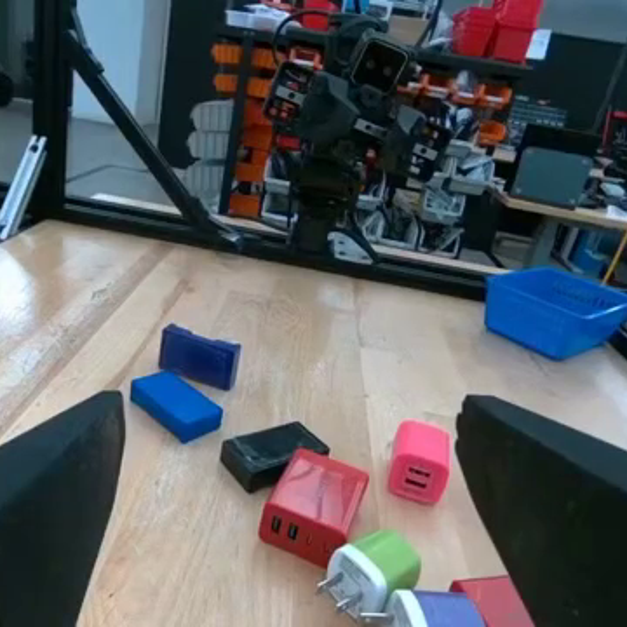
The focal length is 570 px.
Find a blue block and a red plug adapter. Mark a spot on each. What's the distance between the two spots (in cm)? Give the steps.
Blue block: at (162, 392), depth: about 39.0 cm
Red plug adapter: at (317, 495), depth: about 29.9 cm
Offset across the image: about 10.3 cm
Depth offset = 39.0 - 29.9 = 9.1 cm
Distance = sqrt(offset across the image^2 + depth offset^2) = sqrt(10.3^2 + 9.1^2) = 13.7 cm
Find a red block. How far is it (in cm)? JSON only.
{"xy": [492, 591], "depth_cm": 25.9}
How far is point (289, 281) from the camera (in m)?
0.681
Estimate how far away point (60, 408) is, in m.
0.384
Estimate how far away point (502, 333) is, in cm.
61.4
